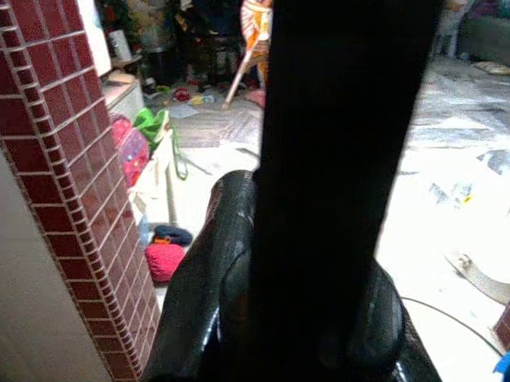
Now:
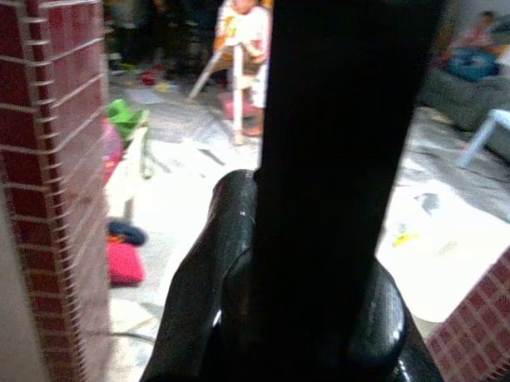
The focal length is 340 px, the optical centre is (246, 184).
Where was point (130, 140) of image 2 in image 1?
[158, 141]
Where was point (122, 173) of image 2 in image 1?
[152, 173]
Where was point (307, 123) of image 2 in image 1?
on the gripper
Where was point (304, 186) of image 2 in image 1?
on the gripper
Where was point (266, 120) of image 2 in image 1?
on the gripper
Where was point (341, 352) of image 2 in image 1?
on the gripper
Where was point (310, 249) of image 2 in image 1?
on the gripper
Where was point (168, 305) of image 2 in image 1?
on the gripper
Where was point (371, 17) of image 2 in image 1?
on the gripper
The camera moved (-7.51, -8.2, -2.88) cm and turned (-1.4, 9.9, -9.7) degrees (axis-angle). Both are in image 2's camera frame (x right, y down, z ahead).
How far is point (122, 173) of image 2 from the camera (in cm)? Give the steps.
In image 1: (152, 173)
Lens distortion: small
Corrected for the turn = (152, 173) rotated by (1.4, -9.9, 9.7) degrees = (89, 142)
Shift in x = 89 − 122 = -33 px
Pixels from centre = 89 − 246 = -157 px
Depth = (focal length × move right − pixels from centre × move ahead) ÷ shift = (340 × (-7.51) − (-157) × (-2.88)) ÷ (-33) = (-2553.4 − 452.16) ÷ (-33) = -3005.56 ÷ (-33) = 91.1 cm
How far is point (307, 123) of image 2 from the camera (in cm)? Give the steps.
In image 1: it moves with the camera, so can't triangulate
Estimated depth ≈ 5.3 cm
